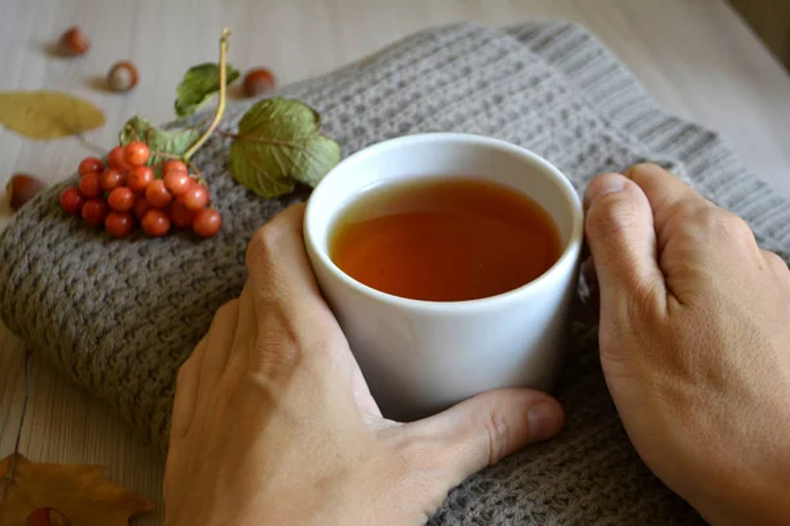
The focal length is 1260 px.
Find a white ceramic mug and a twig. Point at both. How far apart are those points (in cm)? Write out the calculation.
White ceramic mug: at (452, 330), depth ≈ 36.5 cm
Twig: at (221, 99), depth ≈ 48.8 cm
Gap in the image plane ≈ 11.8 cm
Depth gap = 48.8 - 36.5 = 12.3 cm
Total distance = √(gap in the image plane² + depth gap²) = √(11.8² + 12.3²) = 17.0 cm
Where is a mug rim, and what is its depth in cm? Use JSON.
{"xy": [448, 305], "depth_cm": 36.0}
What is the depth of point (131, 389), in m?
0.440
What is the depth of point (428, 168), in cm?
42.6
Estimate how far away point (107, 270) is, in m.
0.456
